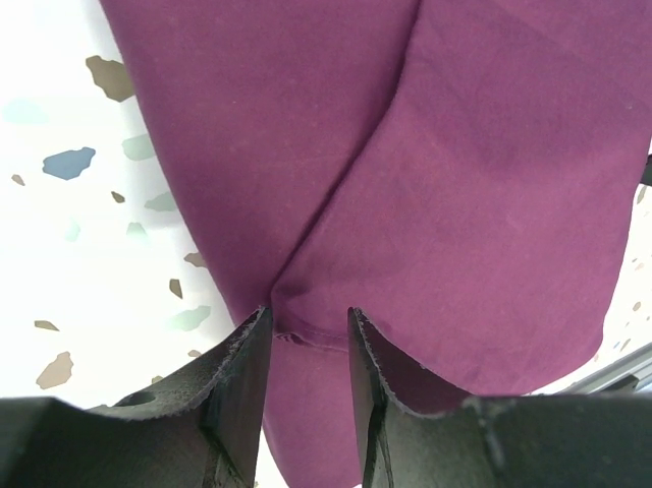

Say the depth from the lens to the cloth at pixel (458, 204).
18.0cm

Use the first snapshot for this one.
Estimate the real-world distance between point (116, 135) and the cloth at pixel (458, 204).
14.9cm

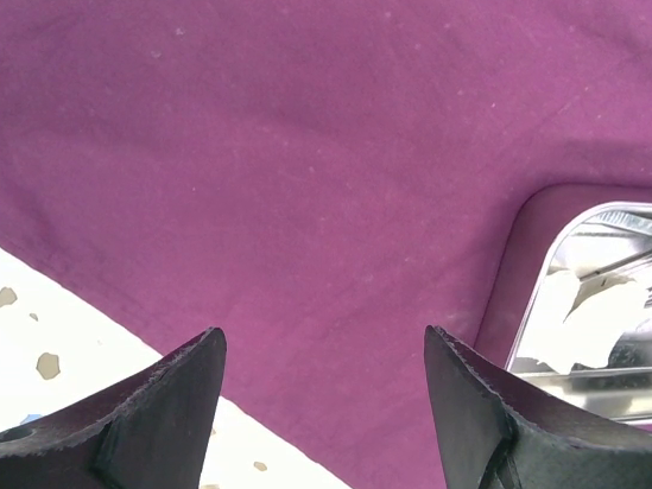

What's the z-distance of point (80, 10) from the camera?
18.7cm

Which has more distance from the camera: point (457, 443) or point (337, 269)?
point (337, 269)

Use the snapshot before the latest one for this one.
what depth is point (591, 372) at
51.1cm

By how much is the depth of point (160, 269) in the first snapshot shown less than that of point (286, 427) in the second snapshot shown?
11.9cm

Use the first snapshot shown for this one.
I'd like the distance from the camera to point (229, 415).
7.6cm

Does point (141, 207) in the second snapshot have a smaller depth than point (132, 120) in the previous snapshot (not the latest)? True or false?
false

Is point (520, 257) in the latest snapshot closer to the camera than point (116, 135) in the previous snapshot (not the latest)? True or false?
false

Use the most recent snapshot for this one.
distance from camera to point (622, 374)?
33.4cm

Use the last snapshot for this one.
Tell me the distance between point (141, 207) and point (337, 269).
10.5cm

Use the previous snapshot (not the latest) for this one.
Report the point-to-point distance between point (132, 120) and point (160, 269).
7.0cm

